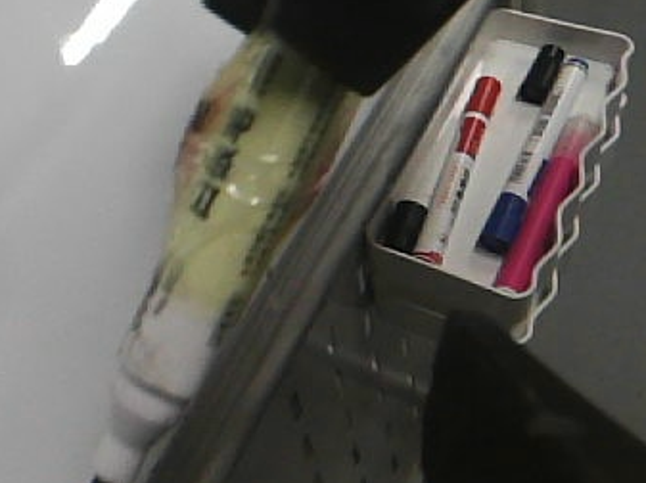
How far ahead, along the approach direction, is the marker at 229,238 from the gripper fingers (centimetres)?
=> 4.1
